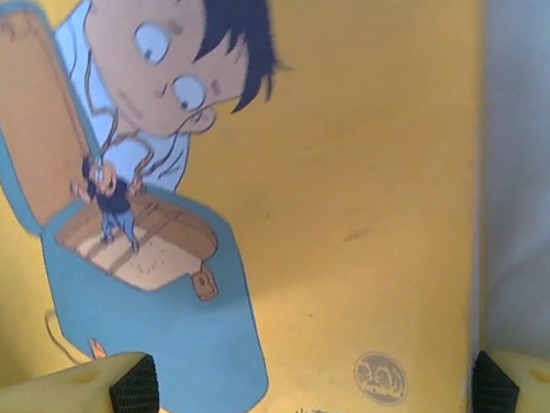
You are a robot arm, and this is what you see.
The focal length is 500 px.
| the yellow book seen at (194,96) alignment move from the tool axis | 0.024 m to the left, 0.046 m up. |
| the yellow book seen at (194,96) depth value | 0.099 m. |
